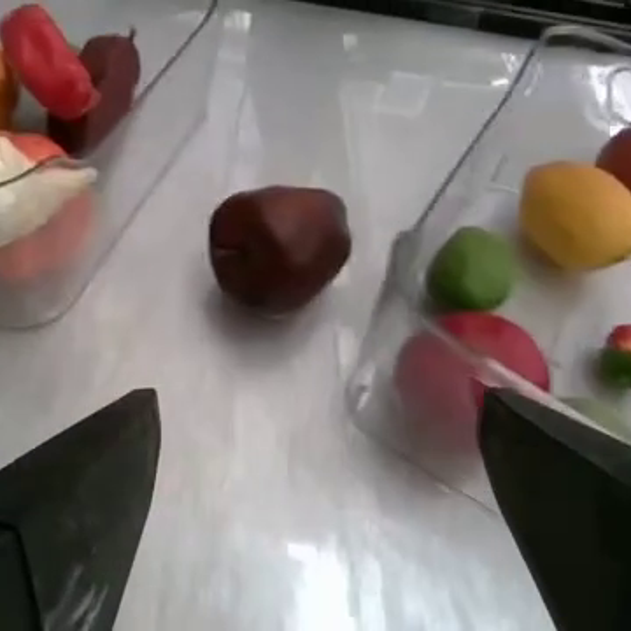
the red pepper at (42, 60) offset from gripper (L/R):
left by 5.1 inches
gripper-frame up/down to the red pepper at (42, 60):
up by 3.1 inches
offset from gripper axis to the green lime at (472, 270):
right by 3.6 inches; down by 0.8 inches
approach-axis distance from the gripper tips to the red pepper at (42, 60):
9.1 inches
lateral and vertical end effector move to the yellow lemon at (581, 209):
right by 6.7 inches; up by 0.0 inches
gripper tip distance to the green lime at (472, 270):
7.8 inches
